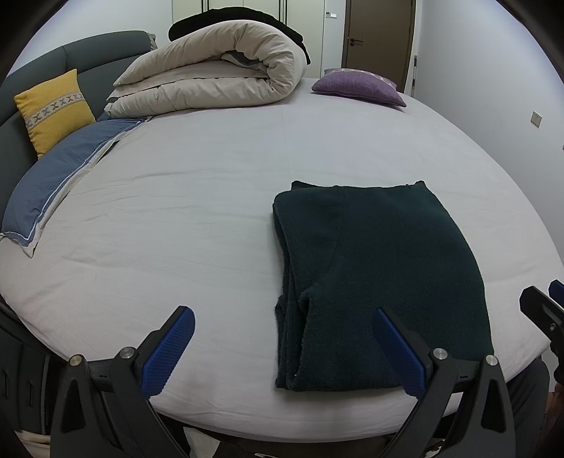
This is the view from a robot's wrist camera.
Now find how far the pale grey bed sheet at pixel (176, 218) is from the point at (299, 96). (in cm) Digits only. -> 69.6
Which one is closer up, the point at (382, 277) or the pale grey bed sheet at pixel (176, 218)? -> point at (382, 277)
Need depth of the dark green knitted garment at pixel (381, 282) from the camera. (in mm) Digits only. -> 179
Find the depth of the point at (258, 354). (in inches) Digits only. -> 7.0
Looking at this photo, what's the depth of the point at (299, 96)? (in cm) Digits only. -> 68.8
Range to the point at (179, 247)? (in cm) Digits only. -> 25.3
